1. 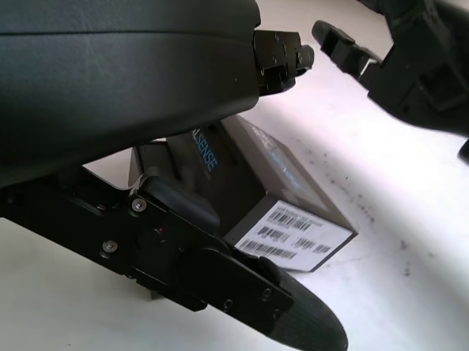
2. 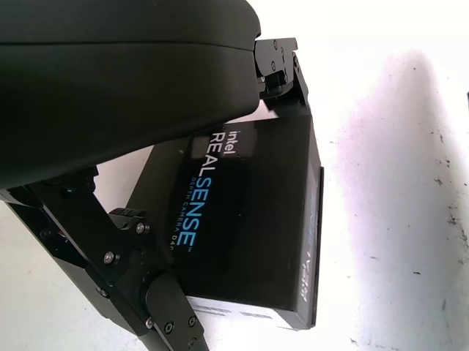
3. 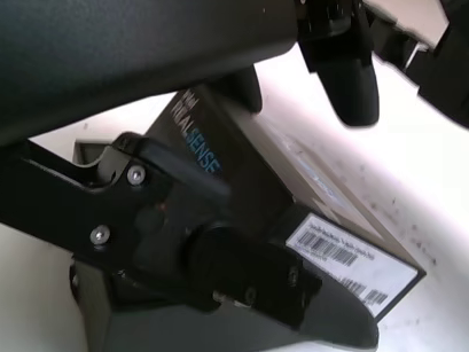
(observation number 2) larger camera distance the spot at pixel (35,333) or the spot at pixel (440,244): the spot at pixel (440,244)
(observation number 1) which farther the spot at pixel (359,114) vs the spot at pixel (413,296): the spot at pixel (359,114)
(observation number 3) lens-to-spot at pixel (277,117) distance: 35.1 centimeters
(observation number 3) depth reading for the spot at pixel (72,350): 15.5 centimeters
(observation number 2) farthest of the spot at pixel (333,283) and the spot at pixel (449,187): the spot at pixel (449,187)
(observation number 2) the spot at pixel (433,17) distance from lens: 30.1 centimeters
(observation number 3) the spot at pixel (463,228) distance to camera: 29.7 centimeters
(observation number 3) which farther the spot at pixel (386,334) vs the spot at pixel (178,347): the spot at pixel (386,334)
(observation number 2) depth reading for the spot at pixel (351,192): 21.1 centimeters
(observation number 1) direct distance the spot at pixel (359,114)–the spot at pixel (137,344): 43.0 centimeters
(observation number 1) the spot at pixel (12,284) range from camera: 14.8 centimeters
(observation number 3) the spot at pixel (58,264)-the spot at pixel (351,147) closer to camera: the spot at pixel (58,264)
